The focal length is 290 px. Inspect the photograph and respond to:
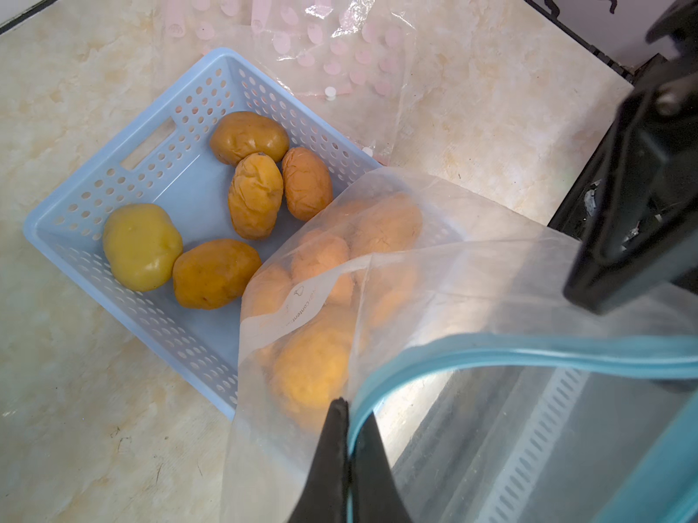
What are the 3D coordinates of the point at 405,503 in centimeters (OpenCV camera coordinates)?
(6.0, 23.9, 31.8)

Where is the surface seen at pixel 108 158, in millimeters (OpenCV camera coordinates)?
(-226, -91, 268)

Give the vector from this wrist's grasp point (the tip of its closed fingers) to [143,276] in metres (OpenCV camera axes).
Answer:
(-0.198, -0.034, 0.185)

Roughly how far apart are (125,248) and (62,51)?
0.31m

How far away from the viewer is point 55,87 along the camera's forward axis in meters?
0.36

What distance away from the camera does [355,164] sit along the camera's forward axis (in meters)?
0.32

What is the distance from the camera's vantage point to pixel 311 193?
1.037 feet

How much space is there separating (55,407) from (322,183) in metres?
0.34

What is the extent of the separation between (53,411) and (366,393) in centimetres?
38.0

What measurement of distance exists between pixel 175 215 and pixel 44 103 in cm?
22.1

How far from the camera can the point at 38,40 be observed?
0.37m

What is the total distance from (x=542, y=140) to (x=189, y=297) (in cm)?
51.5

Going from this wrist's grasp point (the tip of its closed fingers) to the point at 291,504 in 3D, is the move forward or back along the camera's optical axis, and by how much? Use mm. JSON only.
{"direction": "forward", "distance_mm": 66}

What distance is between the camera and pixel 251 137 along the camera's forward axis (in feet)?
1.05

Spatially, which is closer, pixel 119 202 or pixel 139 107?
pixel 119 202

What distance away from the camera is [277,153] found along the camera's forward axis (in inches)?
13.14

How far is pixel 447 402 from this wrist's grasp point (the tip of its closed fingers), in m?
0.29

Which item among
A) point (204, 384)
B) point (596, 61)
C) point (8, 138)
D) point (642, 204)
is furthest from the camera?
point (596, 61)

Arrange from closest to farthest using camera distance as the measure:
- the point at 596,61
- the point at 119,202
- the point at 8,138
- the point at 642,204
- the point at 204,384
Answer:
1. the point at 642,204
2. the point at 204,384
3. the point at 119,202
4. the point at 8,138
5. the point at 596,61

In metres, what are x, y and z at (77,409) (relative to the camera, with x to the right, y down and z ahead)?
(-0.273, 0.138, 0.295)

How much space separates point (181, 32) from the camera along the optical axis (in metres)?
0.39

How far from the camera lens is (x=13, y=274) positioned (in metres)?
0.31

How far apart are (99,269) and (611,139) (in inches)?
14.96

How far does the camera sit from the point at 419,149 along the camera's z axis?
1.336 ft

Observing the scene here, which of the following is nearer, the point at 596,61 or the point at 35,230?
the point at 35,230

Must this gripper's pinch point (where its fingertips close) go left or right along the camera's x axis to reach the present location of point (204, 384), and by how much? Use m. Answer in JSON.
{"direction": "left", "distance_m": 0.117}

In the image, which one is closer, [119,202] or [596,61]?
[119,202]
